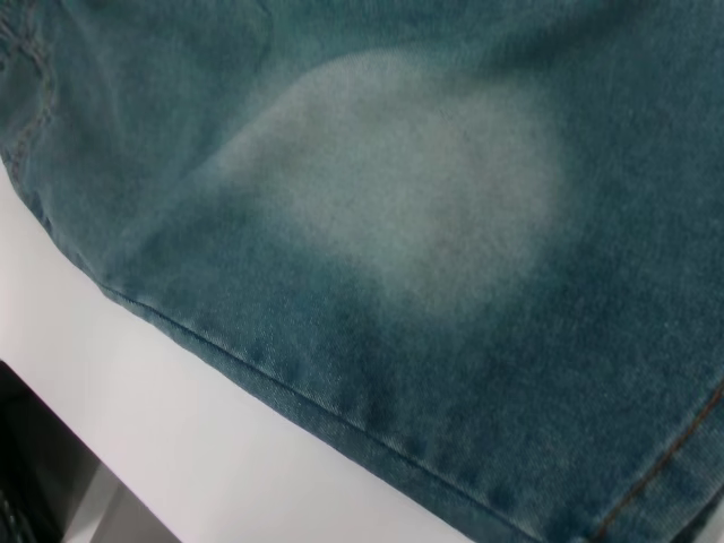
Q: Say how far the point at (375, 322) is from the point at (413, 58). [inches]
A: 4.2 in.
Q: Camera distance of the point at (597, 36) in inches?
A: 9.4 in.
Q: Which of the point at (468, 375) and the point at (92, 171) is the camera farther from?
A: The point at (92, 171).
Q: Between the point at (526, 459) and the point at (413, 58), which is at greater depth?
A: The point at (413, 58).
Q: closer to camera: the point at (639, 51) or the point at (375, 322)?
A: The point at (639, 51).
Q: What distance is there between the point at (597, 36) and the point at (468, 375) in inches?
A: 5.0 in.
